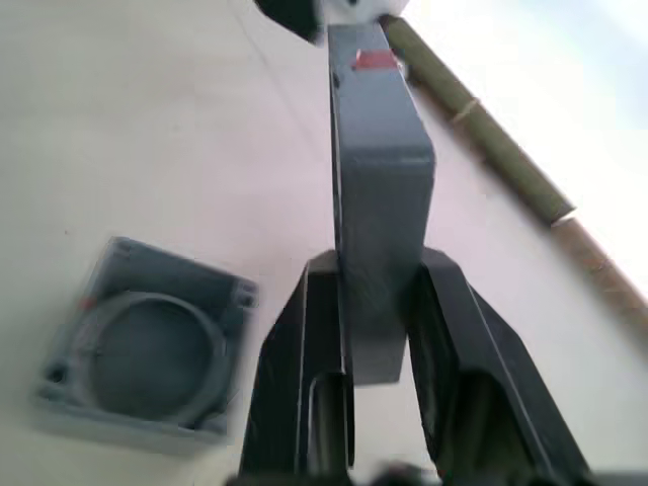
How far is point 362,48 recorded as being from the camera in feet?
0.331

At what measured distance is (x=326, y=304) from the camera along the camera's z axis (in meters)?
0.073

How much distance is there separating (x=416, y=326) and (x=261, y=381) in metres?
0.034

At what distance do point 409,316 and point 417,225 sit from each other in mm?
22

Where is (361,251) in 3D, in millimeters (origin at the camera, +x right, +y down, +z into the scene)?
(7, 2, 74)

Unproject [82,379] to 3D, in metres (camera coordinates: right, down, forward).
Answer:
(-0.091, 0.053, 0.149)

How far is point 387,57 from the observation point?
0.098m

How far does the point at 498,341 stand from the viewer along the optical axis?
64 mm

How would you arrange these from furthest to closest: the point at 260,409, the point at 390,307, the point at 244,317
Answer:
the point at 244,317 → the point at 390,307 → the point at 260,409

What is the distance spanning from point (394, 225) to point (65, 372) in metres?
0.132

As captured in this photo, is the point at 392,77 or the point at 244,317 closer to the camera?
the point at 392,77

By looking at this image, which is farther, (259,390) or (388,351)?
(388,351)

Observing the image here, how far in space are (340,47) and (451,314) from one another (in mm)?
73

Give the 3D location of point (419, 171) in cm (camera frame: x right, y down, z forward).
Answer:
(1.6, -1.1, 6.7)

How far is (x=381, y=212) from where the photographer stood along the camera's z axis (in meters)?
0.071

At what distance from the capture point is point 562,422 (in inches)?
2.29

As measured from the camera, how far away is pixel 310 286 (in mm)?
78

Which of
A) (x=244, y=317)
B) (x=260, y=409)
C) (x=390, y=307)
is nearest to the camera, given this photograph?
(x=260, y=409)

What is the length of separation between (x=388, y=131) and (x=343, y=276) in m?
0.029

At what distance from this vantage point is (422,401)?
7.4cm

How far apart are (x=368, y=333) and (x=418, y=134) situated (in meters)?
0.043

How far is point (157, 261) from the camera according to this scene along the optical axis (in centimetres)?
17.6
